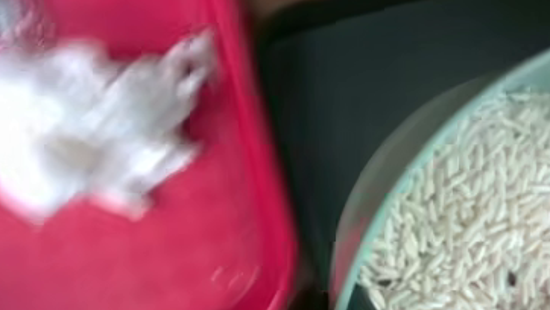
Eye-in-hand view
Q: What's the length of the vector from the point at (x=242, y=173) to the black tray seen at (x=488, y=5)?
A) 3.2in
B) 5.9in
A: B
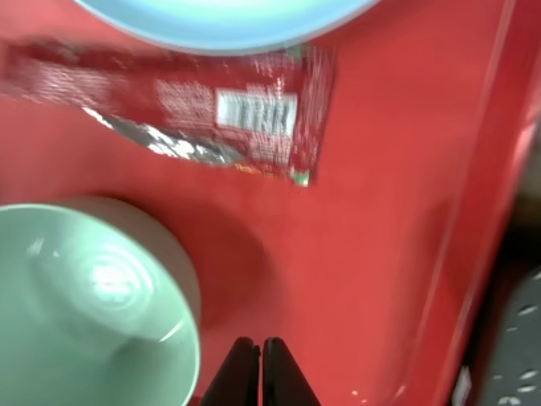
Q: What's the length of the vector from the red wrapper seen at (x=182, y=101) to the green bowl seen at (x=56, y=313)?
A) 3.4in
B) 2.2in
C) 5.2in
D) 7.8in
A: C
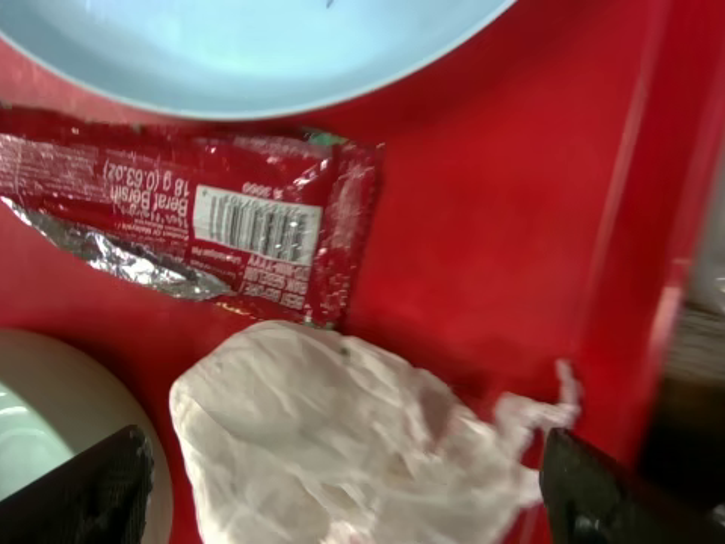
Q: What's the length of the vector from the crumpled white napkin seen at (x=322, y=423) to the point at (x=449, y=336)?
A) 1.4in
B) 2.0in
C) 0.9in
D) 0.6in
A: B
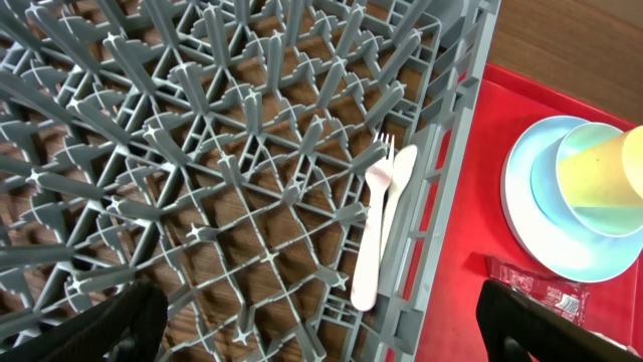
Q: What's the length of the vector from the point at (x=579, y=317) to the white fork seen at (x=374, y=231)?
A) 5.2in
B) 10.3in
C) 20.2in
D) 2.7in
A: B
